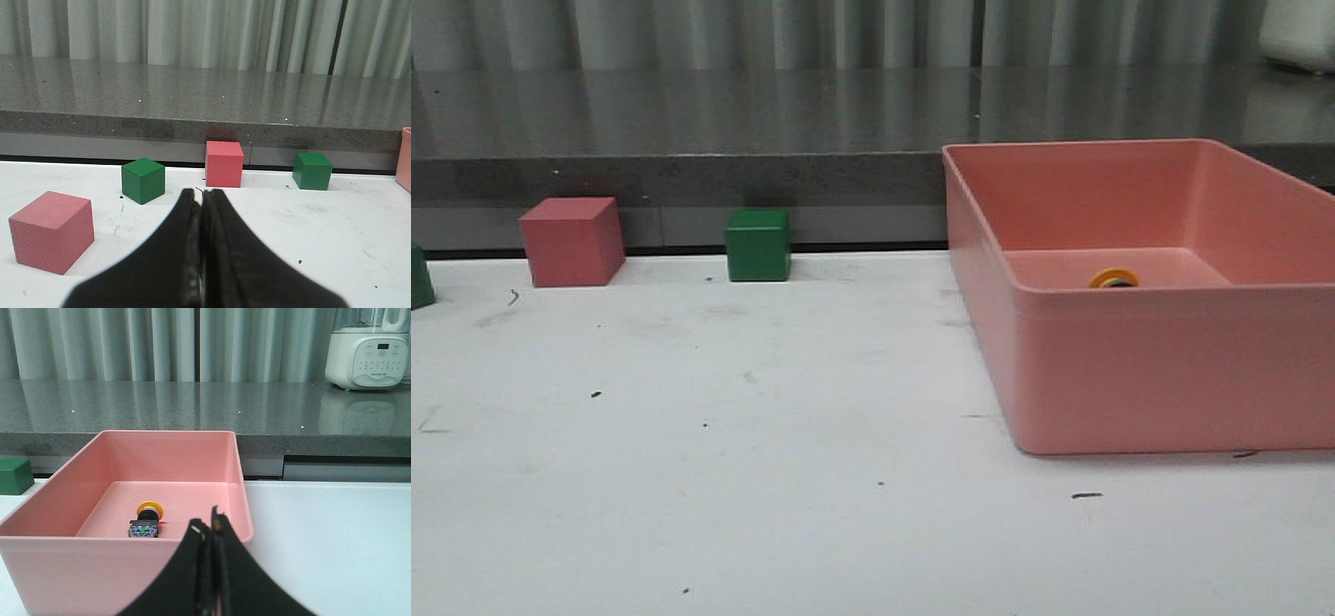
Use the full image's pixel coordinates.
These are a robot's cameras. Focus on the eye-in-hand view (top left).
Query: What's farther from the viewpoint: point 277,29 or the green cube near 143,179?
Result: point 277,29
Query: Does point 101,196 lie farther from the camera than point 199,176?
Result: No
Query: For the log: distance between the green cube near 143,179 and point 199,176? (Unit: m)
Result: 0.131
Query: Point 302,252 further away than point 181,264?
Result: Yes
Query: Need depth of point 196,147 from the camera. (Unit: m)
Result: 0.584
